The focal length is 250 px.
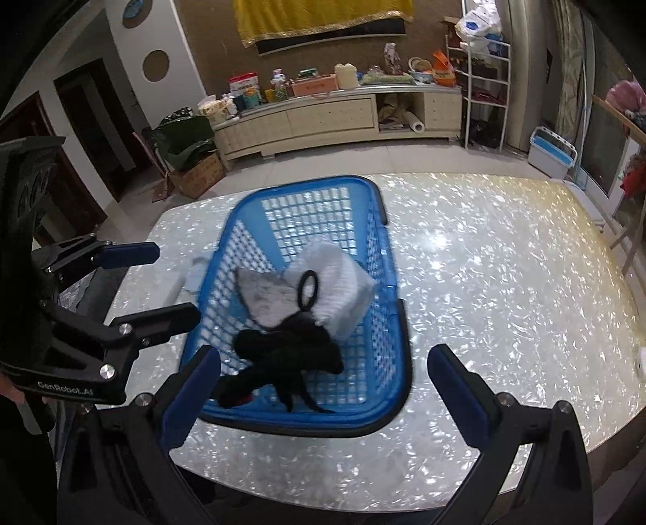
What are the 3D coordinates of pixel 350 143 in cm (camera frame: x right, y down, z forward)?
(18.1, -90.9, 154.1)

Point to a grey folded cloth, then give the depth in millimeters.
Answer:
[263, 298], 285 millimeters

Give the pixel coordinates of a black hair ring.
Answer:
(308, 283)

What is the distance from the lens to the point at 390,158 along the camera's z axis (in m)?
1.346

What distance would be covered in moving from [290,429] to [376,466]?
0.149m

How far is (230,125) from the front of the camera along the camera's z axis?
137.7 cm

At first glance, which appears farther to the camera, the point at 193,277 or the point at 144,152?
the point at 144,152

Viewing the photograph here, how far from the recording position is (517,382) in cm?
21.4

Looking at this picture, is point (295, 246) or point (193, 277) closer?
point (295, 246)

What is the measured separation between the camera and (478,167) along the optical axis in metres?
1.188

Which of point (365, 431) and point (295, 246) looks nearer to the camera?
point (365, 431)

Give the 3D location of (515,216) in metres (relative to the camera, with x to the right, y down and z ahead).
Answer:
(0.372, -0.113, 0.367)

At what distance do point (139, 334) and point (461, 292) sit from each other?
1.156 feet

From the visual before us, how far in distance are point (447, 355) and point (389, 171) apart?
136.9 cm

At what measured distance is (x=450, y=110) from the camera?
120.0cm

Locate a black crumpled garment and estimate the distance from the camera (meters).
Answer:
(282, 354), 0.187 meters

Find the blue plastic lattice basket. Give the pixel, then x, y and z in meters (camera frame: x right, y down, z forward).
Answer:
(388, 258), at (0.053, -0.013, 0.200)

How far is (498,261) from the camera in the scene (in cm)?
32.0

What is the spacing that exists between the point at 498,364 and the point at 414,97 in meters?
1.784

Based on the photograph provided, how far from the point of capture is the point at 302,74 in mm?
1142

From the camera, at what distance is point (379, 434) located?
225 millimetres
